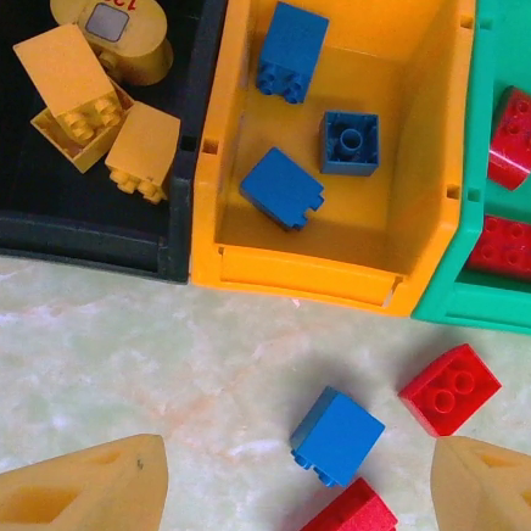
To crop this photo so the square red brick located at column 451, row 387 stays in but the lone blue brick located at column 336, row 437 is cut off, which side should I trim from, right or left?
Answer:
left
Should a person facing the camera turn right to look at the black bin located at column 63, row 238?
Answer:
yes
Suppose the right side of the image were blacked out. Would the square red brick located at column 451, row 387 be hidden?
Answer:
yes
To get rid of the part of the green bin located at column 513, row 309 with a single half-width crop, which side should I cut away, left or right?
Answer:
right
